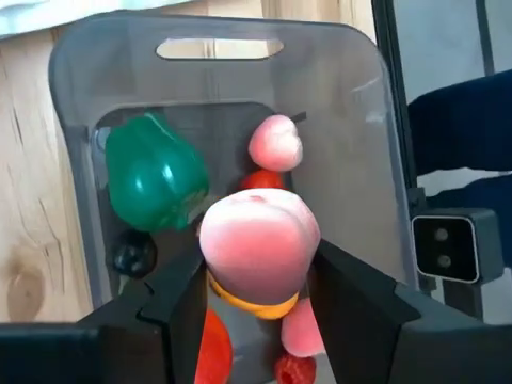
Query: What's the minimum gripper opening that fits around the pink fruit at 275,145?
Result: 1.1 inches
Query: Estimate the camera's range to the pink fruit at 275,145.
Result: 7.6 inches
